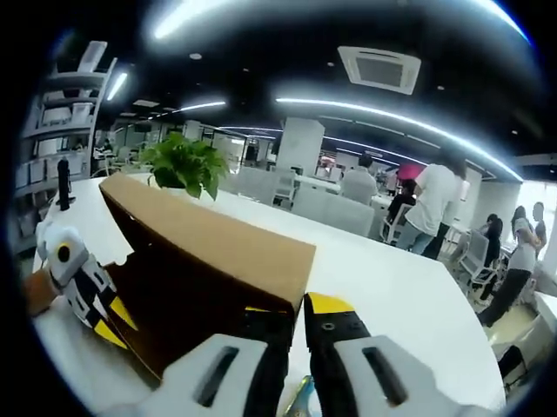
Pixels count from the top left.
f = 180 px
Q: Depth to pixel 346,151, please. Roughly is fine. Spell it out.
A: sixteen feet
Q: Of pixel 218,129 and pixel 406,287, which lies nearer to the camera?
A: pixel 406,287
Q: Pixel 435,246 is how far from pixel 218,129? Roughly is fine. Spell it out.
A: nineteen feet
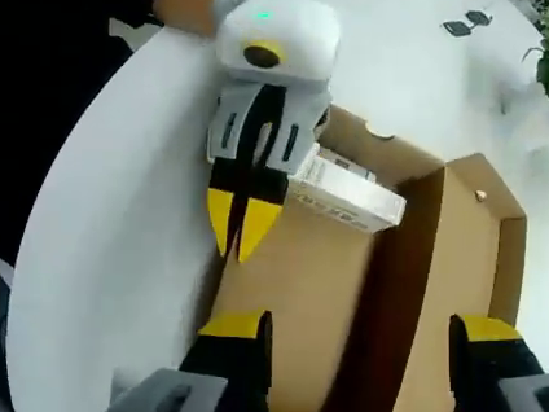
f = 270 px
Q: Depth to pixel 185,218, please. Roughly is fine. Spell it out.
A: one foot
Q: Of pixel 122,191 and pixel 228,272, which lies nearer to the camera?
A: pixel 228,272
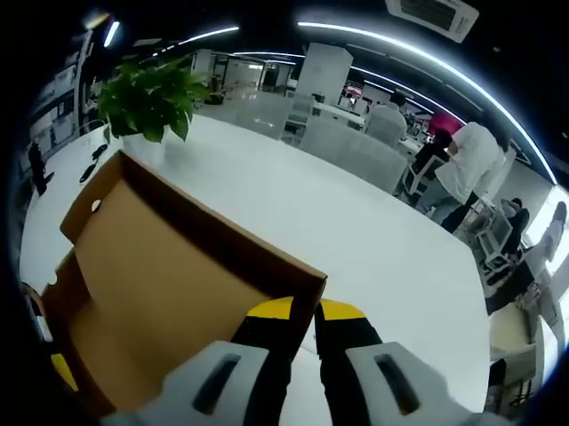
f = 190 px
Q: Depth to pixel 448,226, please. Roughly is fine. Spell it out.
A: six feet
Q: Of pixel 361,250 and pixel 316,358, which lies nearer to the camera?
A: pixel 316,358
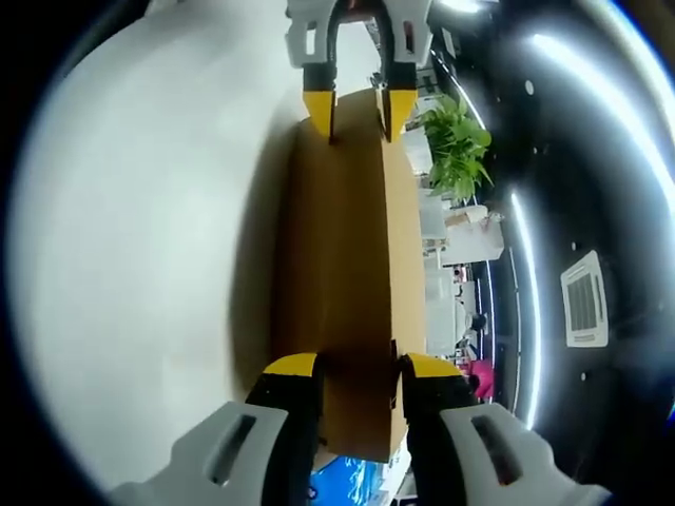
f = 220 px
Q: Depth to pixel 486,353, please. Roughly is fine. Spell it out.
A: fourteen feet
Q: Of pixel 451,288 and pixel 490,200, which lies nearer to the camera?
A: pixel 451,288
